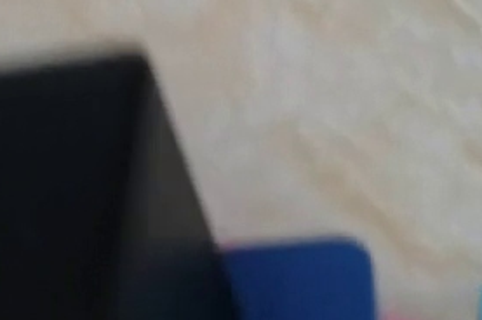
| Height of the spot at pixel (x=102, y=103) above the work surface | 138 mm. |
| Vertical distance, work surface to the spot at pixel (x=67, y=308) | 137 mm. |
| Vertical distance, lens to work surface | 196 mm. |
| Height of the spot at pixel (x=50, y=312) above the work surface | 137 mm. |
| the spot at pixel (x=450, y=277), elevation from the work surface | 0 mm. |
